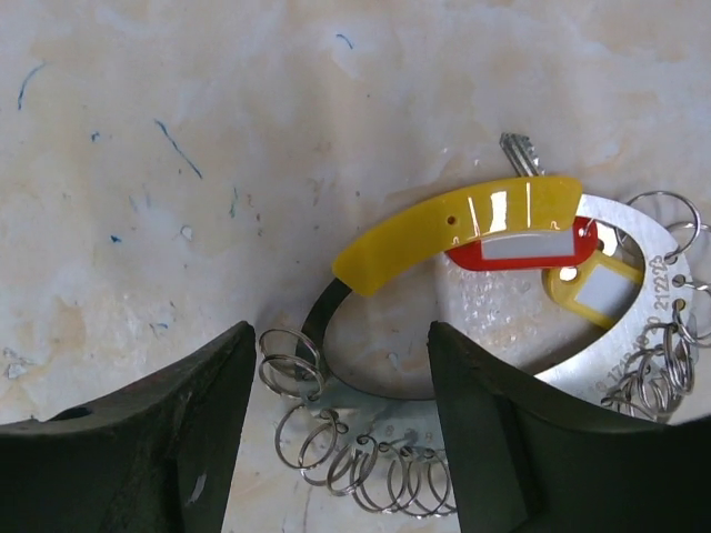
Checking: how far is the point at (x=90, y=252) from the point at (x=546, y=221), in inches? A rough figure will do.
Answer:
6 inches.
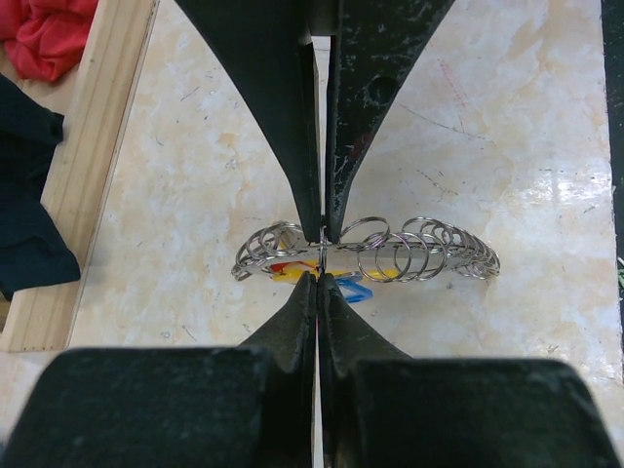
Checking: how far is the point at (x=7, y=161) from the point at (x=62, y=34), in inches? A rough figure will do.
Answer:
7 inches.
